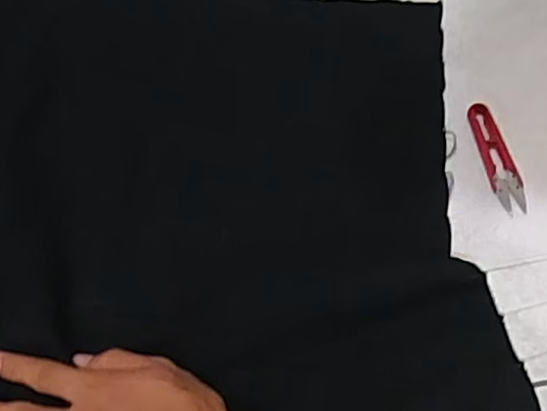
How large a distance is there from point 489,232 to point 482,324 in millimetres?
107

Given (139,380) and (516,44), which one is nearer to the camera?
(139,380)

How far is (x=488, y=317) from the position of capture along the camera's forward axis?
370 millimetres

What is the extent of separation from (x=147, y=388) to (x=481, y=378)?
19.5 centimetres

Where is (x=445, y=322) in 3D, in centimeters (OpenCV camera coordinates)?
(10.7, 7.3, 38.0)

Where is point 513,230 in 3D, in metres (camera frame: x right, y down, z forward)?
(0.179, 0.019, 0.456)

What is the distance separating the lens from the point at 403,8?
0.59 metres

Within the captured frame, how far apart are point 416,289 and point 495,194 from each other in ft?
0.41

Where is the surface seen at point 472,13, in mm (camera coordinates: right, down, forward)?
(187, -180, 578)

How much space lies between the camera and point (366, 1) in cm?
59.5

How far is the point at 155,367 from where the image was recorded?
14.75 inches

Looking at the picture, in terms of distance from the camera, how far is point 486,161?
486 mm

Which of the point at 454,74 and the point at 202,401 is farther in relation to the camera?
the point at 454,74

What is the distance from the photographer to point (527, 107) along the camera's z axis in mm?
520

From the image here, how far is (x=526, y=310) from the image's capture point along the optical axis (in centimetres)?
42.4

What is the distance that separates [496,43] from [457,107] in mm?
93

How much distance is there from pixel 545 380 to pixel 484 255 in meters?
0.09

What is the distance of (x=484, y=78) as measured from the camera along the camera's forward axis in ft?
1.76

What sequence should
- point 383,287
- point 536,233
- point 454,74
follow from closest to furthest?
point 383,287, point 536,233, point 454,74

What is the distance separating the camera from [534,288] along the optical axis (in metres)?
0.44

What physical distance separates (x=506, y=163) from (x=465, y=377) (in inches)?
7.78

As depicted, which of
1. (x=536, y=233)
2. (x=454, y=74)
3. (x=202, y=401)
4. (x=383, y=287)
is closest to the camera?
(x=202, y=401)

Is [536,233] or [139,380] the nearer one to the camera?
[139,380]
